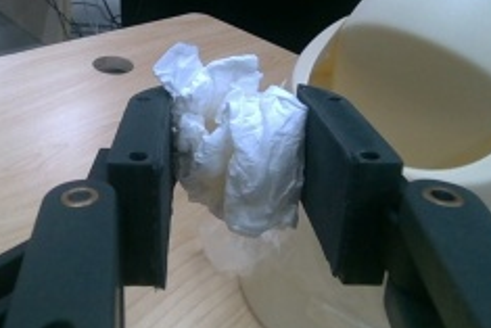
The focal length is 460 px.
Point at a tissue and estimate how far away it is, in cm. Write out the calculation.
Pixel: (239, 124)
Edges: (222, 58), (263, 233)
Span in the image = √((263 − 222)² + (233 − 58)²) = 180 px
Actual span ≈ 3.8 cm
Depth = focal length × actual span ÷ span in the image = 460 × 3.8 ÷ 180 = 9.7 cm
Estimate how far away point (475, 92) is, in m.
0.20
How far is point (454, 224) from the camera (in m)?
0.06
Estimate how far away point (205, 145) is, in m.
0.10
